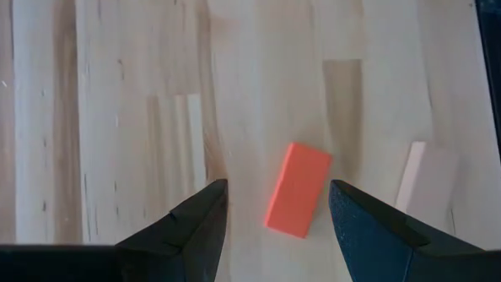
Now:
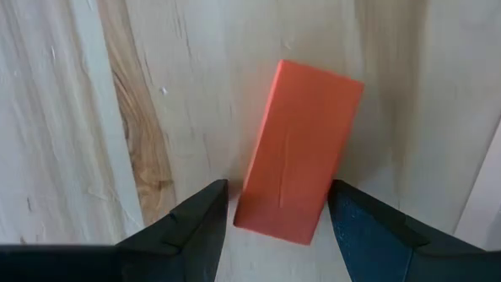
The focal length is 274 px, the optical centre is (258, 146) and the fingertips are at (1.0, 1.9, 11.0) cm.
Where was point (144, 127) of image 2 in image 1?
[217, 172]
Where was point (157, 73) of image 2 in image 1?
[227, 143]
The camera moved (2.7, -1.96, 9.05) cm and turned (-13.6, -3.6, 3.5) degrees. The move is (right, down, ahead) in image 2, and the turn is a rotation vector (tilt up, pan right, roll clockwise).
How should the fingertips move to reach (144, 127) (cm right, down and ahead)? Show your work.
In image 1: (217, 172)
Lens distortion: small
Corrected for the turn = (217, 172) rotated by (13.6, 3.6, -3.5) degrees = (234, 109)
Shift in x = 234 - 144 = 90 px
Pixels from centre = 234 - 258 = -24 px
Depth = (focal length * move right - pixels from centre * move ahead) / shift = (274 * 2.7 - (-24) * 9.05) / 90 = (739.8 - (-217.2)) / 90 = 957 / 90 = 10.6 cm
Right of the camera = (x - centre x) * depth / focal length = (144 - 258) * 10.6 / 274 = -4.4 cm
Down from the camera = (y - centre y) * depth / focal length = (127 - 146) * 10.6 / 274 = -0.7 cm
From the fingertips = (right, down, depth) - fingertips = (-4.4, -0.7, 10.6) - (1.0, 1.9, 11.0) = (-5.4, -2.6, -0.4) cm
Is that point where the fingertips would close? no
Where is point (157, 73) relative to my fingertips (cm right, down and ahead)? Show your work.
In image 1: (227, 143)
Lens distortion: small
Corrected for the turn = (227, 143) rotated by (13.6, 3.6, -3.5) degrees = (242, 78)
Shift in x = 242 - 157 = 85 px
Pixels from centre = 242 - 258 = -16 px
Depth = (focal length * move right - pixels from centre * move ahead) / shift = (274 * 2.7 - (-16) * 9.05) / 85 = (739.8 - (-144.8)) / 85 = 884.6 / 85 = 10.4 cm
Right of the camera = (x - centre x) * depth / focal length = (157 - 258) * 10.4 / 274 = -3.8 cm
Down from the camera = (y - centre y) * depth / focal length = (73 - 146) * 10.4 / 274 = -2.8 cm
From the fingertips = (right, down, depth) - fingertips = (-3.8, -2.8, 10.4) - (1.0, 1.9, 11.0) = (-4.8, -4.7, -0.6) cm
Is that point where the fingertips would close? no
